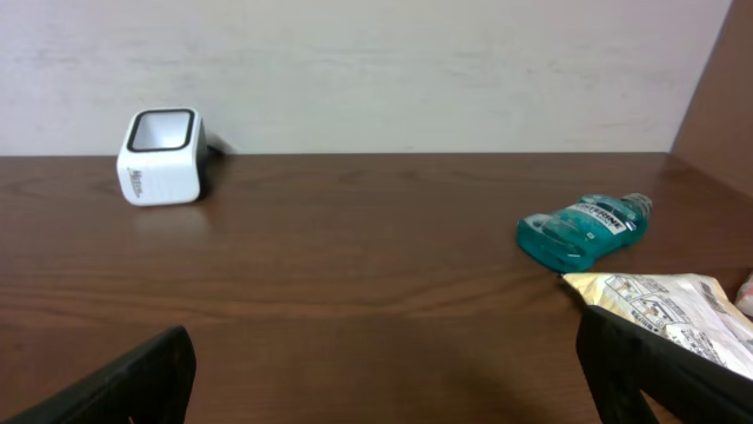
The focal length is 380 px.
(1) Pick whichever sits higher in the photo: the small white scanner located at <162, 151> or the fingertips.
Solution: In the photo, the small white scanner located at <162, 151> appears higher than the fingertips.
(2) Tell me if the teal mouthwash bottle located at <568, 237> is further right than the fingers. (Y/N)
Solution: Y
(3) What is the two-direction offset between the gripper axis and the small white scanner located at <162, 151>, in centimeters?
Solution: It's 24.5cm left and 4.9cm down in the gripper's frame.
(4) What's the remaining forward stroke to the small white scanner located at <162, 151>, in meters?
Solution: About 0.353m.
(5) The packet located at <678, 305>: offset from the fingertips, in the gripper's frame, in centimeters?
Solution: In the end effector's own frame, reaching the packet located at <678, 305> takes a move of 21.4cm right, 10.0cm down and 14.4cm forward.
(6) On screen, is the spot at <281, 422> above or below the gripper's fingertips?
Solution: The spot at <281, 422> appears below the gripper's fingertips in the shot.
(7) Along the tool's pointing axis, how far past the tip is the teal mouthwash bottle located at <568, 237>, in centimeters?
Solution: 25.2cm in the pointing direction.
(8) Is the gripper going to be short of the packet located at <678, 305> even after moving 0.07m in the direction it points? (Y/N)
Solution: Y
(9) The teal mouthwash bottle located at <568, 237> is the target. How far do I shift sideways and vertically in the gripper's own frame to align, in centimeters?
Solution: Move 18.7cm right and 10.4cm down.
